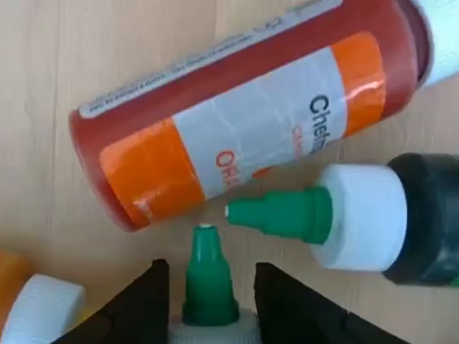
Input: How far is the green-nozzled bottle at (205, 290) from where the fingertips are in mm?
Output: about 13 mm
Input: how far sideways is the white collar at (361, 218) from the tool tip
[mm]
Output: right 33 mm
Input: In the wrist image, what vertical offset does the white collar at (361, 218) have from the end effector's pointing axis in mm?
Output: up 24 mm
